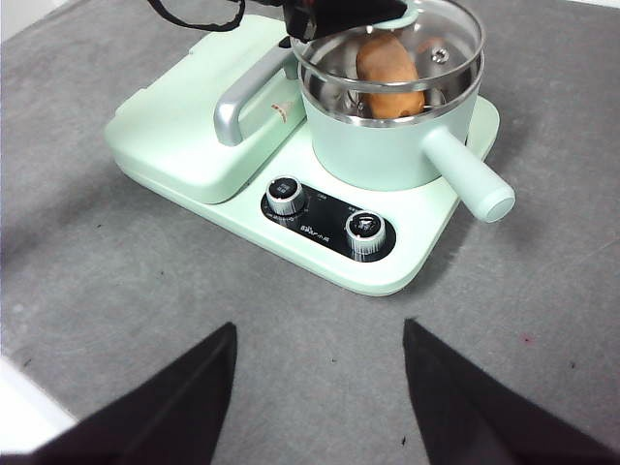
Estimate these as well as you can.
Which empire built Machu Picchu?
The Inca Empire

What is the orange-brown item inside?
The pale green pot

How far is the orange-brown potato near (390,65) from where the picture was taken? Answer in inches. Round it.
14 inches

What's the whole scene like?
A mint-green countertop cooker stands on a dark grey surface, with a pot on one side and a flat section with a silver handle on the other. An orange-brown item is in the pot, and something black is above it. Dark, blurry gripper fingers reach in from the bottom edge.

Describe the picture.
A pale green cooking appliance with two knobs and a pot sits on a dark grey surface.

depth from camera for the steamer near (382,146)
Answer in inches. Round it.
14 inches

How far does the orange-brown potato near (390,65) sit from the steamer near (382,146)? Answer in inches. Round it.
3 inches

